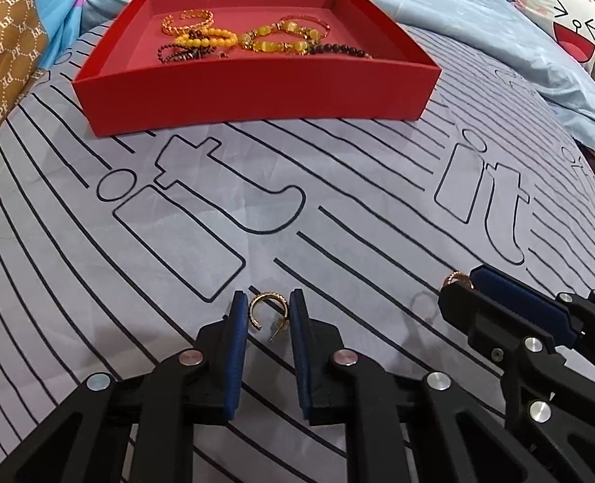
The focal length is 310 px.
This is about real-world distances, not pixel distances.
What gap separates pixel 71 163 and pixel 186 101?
0.089 meters

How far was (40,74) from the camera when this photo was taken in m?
0.215

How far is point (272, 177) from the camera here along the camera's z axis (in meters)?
0.170

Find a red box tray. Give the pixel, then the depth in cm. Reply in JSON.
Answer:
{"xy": [257, 105], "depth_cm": 17.8}

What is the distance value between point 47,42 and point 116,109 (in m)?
0.235

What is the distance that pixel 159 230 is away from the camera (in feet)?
0.479

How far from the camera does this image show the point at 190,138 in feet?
0.582

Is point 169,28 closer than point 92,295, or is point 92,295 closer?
point 92,295

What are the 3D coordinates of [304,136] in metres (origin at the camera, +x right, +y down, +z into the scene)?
(0.005, -0.067, 0.188)

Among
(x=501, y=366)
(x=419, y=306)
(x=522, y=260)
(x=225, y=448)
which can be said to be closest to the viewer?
(x=501, y=366)

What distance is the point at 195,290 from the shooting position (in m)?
0.136

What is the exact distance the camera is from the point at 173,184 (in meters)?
0.160

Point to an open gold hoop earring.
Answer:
[267, 311]

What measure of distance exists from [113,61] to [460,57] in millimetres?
388

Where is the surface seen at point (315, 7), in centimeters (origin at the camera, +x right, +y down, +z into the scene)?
(3.1, -29.5, 30.7)

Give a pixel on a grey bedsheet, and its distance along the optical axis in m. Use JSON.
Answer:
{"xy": [341, 205], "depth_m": 0.167}

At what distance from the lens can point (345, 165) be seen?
180mm

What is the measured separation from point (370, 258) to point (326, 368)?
3.34 inches

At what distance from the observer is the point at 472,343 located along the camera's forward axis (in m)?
0.096

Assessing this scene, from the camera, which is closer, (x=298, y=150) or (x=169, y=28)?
(x=298, y=150)
